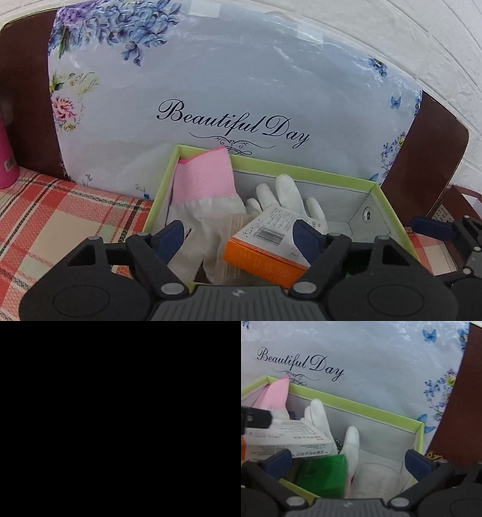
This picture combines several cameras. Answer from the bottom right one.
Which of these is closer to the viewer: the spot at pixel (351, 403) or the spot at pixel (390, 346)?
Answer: spot at pixel (390, 346)
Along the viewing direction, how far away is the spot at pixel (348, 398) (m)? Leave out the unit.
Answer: 0.262
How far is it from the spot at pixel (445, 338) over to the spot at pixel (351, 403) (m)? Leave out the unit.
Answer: 0.156
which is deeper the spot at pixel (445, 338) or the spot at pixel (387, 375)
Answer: spot at pixel (387, 375)
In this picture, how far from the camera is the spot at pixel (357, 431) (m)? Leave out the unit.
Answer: 0.264
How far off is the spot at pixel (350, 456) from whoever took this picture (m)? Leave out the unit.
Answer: 0.231
